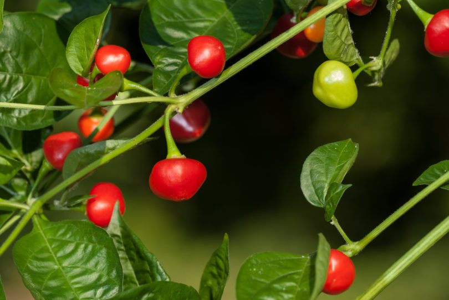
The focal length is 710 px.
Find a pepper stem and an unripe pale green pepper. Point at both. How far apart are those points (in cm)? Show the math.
Pepper stem: pixel (168, 136), depth ~ 24.7 cm
Unripe pale green pepper: pixel (335, 84), depth ~ 24.0 cm
Gap across the image ~ 5.9 cm
Depth gap = 24.7 - 24.0 = 0.7 cm
Total distance = sqrt(gap across the image**2 + depth gap**2) = sqrt(5.9**2 + 0.7**2) = 5.9 cm
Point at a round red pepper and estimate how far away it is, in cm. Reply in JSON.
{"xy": [177, 178], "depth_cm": 24.1}
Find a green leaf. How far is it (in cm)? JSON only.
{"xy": [134, 255], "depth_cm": 25.5}
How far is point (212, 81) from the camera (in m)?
0.247
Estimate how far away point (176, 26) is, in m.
0.271
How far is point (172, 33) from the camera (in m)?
0.272
